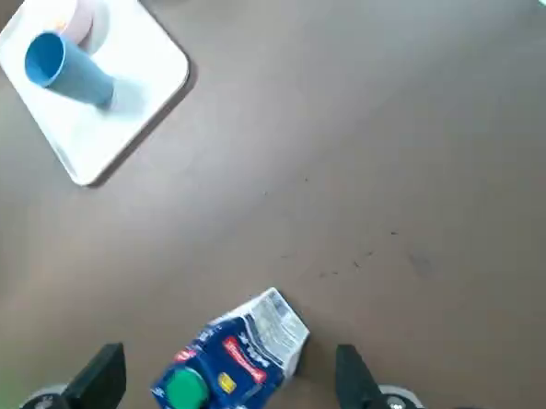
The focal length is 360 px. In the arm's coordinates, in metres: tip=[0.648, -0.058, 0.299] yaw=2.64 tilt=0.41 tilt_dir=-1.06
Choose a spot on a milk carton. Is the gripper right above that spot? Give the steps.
Milk carton: pixel (229, 373)
Going straight down, the gripper lands at: (330, 289)
Error right in the picture ≈ -0.054 m
Error up in the picture ≈ -0.051 m
Picture right, in the arm's axes = (cos(yaw), sin(yaw)) = (cos(2.64), sin(2.64)) = (-0.877, 0.481)
Picture up, in the arm's axes = (-sin(yaw), cos(yaw)) = (-0.481, -0.877)
Move = error right · picture right + error up · picture up = -0.054 · (-0.877, 0.481) + (-0.051) · (-0.481, -0.877) = (0.072, 0.019) m
Target = tip + move = (0.648, -0.058) + (0.072, 0.019) = (0.720, -0.039) m
Distance to move = √(0.072² + 0.019²) = 0.074 m
Lined up (within 0.02 m)? 0.074 ≥ 0.02, so no
